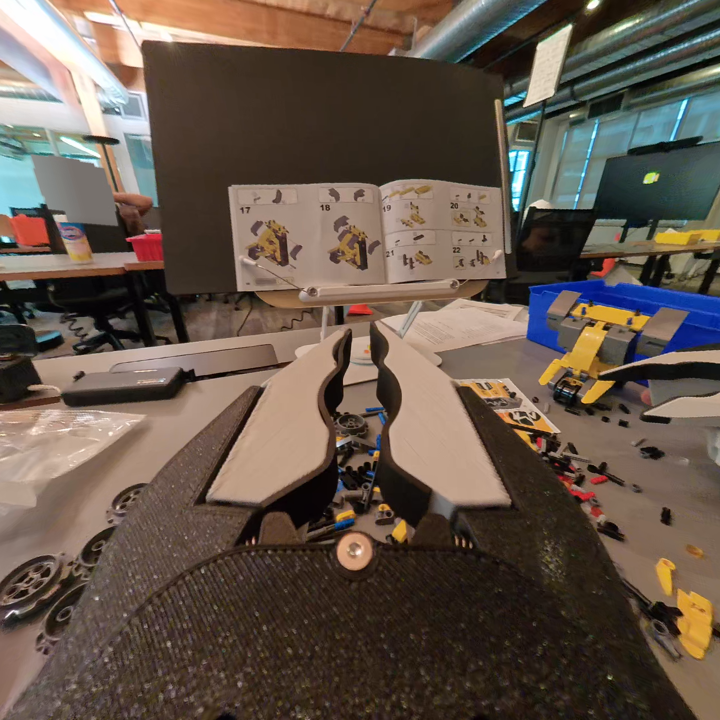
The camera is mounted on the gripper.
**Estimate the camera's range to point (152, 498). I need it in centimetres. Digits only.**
6.4

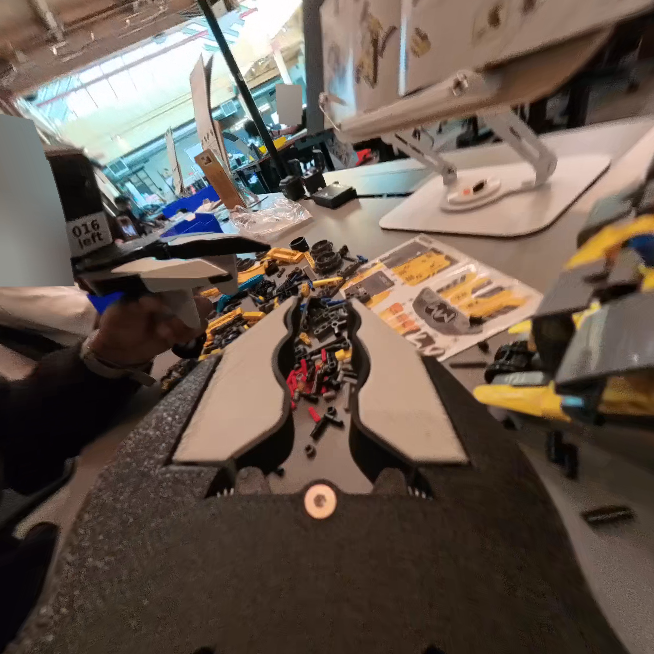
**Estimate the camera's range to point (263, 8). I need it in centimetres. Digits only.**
493.2

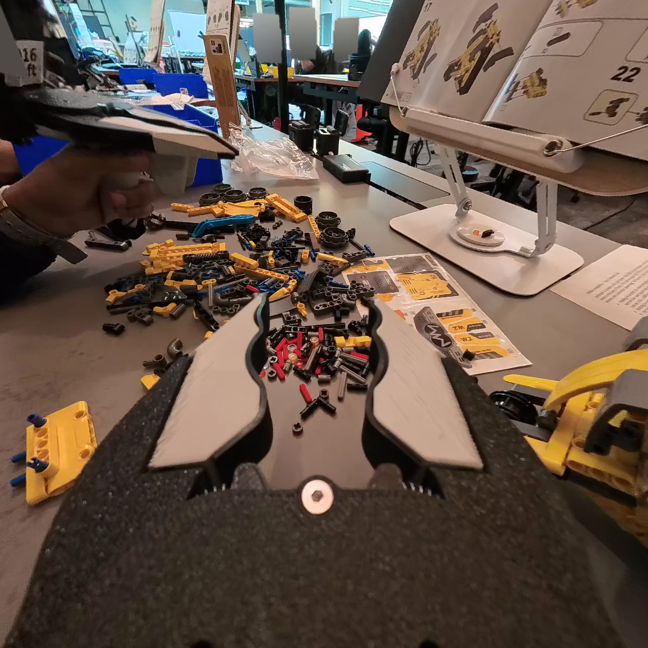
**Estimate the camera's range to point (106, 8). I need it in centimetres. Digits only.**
399.2

